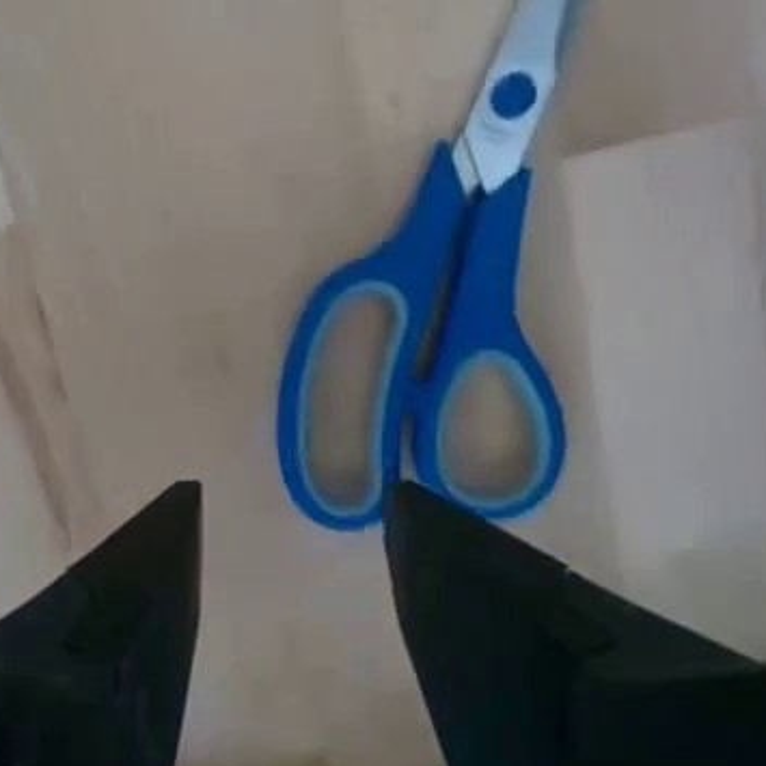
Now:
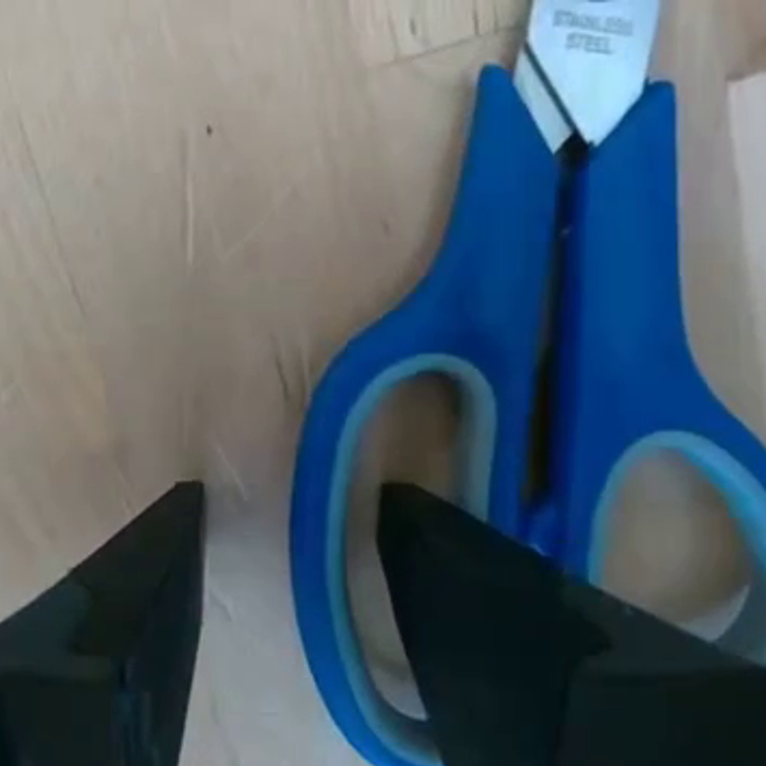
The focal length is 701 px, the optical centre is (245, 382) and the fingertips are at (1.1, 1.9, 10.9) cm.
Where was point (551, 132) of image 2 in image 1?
[466, 183]
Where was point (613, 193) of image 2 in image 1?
[491, 222]
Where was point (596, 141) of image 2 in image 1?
[488, 192]
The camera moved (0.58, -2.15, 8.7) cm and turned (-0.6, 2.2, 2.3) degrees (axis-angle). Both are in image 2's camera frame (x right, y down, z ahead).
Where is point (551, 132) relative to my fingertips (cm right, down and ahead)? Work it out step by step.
Match in image 1: (466, 183)
Lens distortion: small
Corrected for the turn = (466, 183) rotated by (0.6, -2.2, -2.3) degrees = (429, 169)
Shift in x = 429 - 551 = -122 px
Pixels from centre = 429 - 245 = 184 px
Depth = (focal length * move right - pixels from centre * move ahead) / shift = (701 * 0.58 - 184 * 8.7) / (-122) = (406.58 - 1600.8) / (-122) = -1194.22 / (-122) = 9.8 cm
Right of the camera = (x - centre x) * depth / focal length = (551 - 245) * 9.8 / 701 = 4.3 cm
Down from the camera = (y - centre y) * depth / focal length = (132 - 382) * 9.8 / 701 = -3.5 cm
From the fingertips = (right, down, depth) - fingertips = (4.3, -3.5, 9.8) - (1.1, 1.9, 10.9) = (3.2, -5.4, -1.1) cm
If I closed now, would that point be between the fingertips? no
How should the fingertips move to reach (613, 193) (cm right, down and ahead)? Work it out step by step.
Match in image 1: (491, 222)
Lens distortion: small
Corrected for the turn = (491, 222) rotated by (0.6, -2.2, -2.3) degrees = (455, 207)
Shift in x = 455 - 613 = -158 px
Pixels from centre = 455 - 245 = 210 px
Depth = (focal length * move right - pixels from centre * move ahead) / shift = (701 * 0.58 - 210 * 8.7) / (-158) = (406.58 - 1827) / (-158) = -1420.42 / (-158) = 9.0 cm
Right of the camera = (x - centre x) * depth / focal length = (613 - 245) * 9.0 / 701 = 4.7 cm
Down from the camera = (y - centre y) * depth / focal length = (193 - 382) * 9.0 / 701 = -2.4 cm
From the fingertips = (right, down, depth) - fingertips = (4.7, -2.4, 9.0) - (1.1, 1.9, 10.9) = (3.6, -4.3, -1.9) cm
If I closed now, would that point be between the fingertips? no
